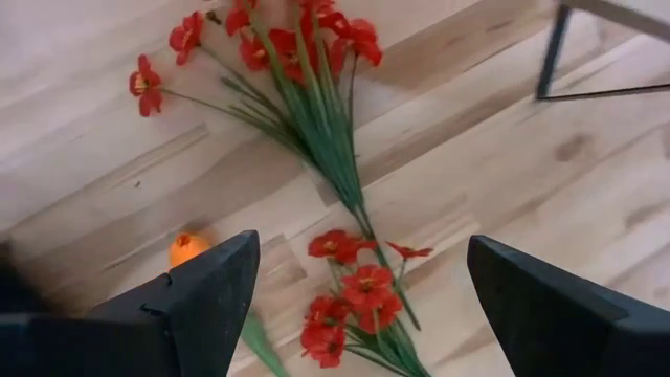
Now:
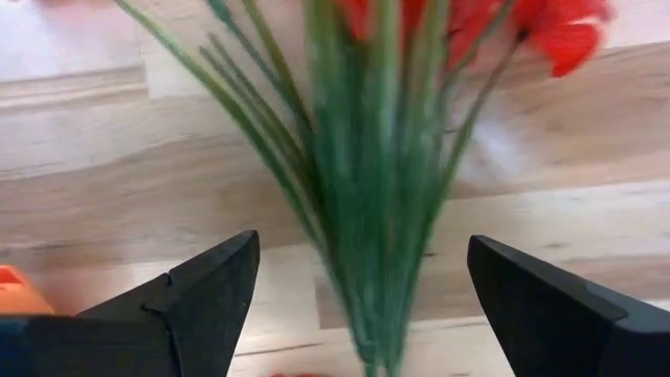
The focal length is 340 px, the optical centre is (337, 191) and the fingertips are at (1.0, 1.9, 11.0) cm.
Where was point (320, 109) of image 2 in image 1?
[293, 112]
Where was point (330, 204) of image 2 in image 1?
[312, 149]
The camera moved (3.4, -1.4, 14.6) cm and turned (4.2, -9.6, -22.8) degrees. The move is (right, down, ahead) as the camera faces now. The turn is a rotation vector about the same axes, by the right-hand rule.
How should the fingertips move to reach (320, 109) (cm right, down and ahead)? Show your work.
In image 1: (293, 112)
Lens distortion: small
Without the rotation = (293, 112) rotated by (-4.2, 9.6, 22.8) degrees = (378, 138)
Shift in x = 378 - 320 = 58 px
Pixels from centre = 378 - 337 = 41 px
Depth = (focal length × move right - pixels from centre × move ahead) / shift = (340 × 3.4 - 41 × 14.6) / 58 = (1156 - 598.6) / 58 = 557.4 / 58 = 9.6 cm
Right of the camera = (x - centre x) × depth / focal length = (320 - 337) × 9.6 / 340 = -0.5 cm
Down from the camera = (y - centre y) × depth / focal length = (109 - 191) × 9.6 / 340 = -2.3 cm
From the fingertips = (right, down, depth) - fingertips = (-0.5, -2.3, 9.6) - (1.0, 1.9, 11.0) = (-1.5, -4.2, -1.4) cm
Would the fingertips close on that exact spot? no
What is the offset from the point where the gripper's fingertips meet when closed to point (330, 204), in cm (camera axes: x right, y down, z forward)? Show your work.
In image 1: (312, 149)
Lens distortion: small
Without the rotation = (312, 149) rotated by (-4.2, 9.6, 22.8) degrees = (381, 178)
Shift in x = 381 - 330 = 51 px
Pixels from centre = 381 - 337 = 44 px
Depth = (focal length × move right - pixels from centre × move ahead) / shift = (340 × 3.4 - 44 × 14.6) / 51 = (1156 - 642.4) / 51 = 513.6 / 51 = 10.1 cm
Right of the camera = (x - centre x) × depth / focal length = (330 - 337) × 10.1 / 340 = -0.2 cm
Down from the camera = (y - centre y) × depth / focal length = (204 - 191) × 10.1 / 340 = 0.4 cm
From the fingertips = (right, down, depth) - fingertips = (-0.2, 0.4, 10.1) - (1.0, 1.9, 11.0) = (-1.2, -1.5, -0.9) cm
Would the fingertips close on that exact spot? maybe
